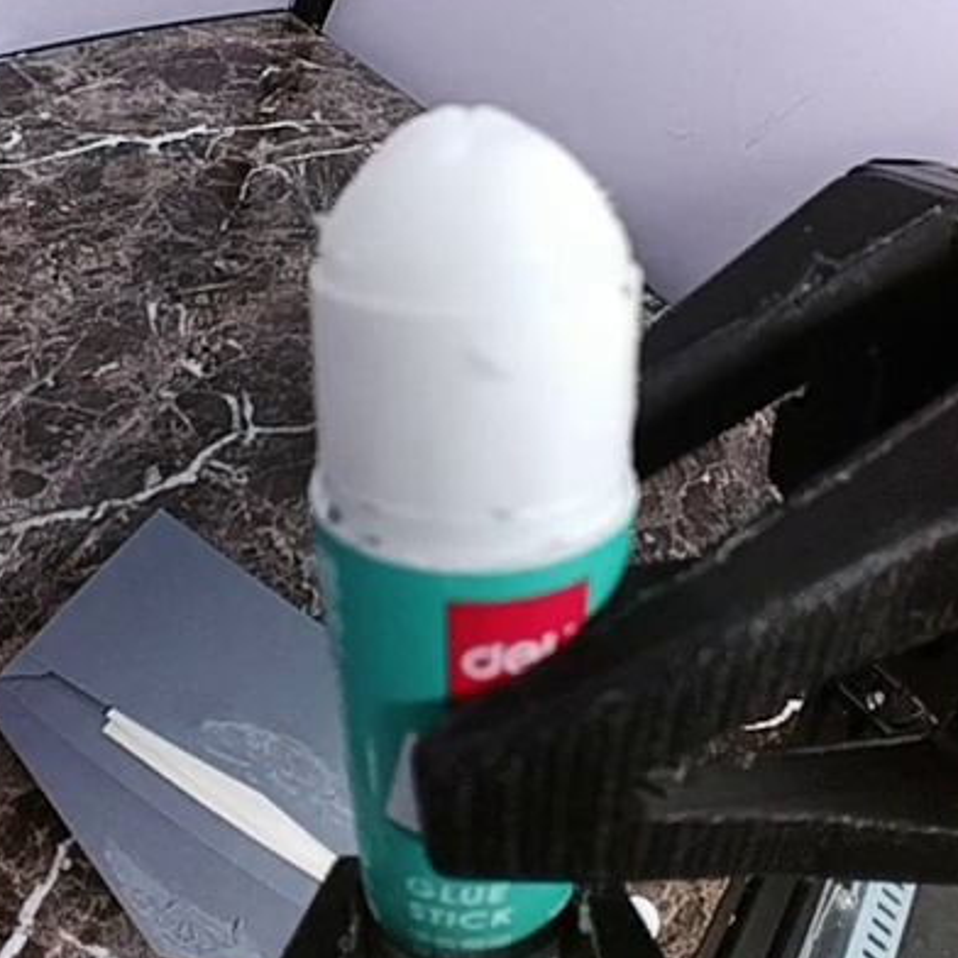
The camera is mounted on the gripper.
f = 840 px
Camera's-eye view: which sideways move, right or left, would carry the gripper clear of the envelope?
right
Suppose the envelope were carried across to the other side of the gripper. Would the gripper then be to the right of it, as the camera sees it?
no
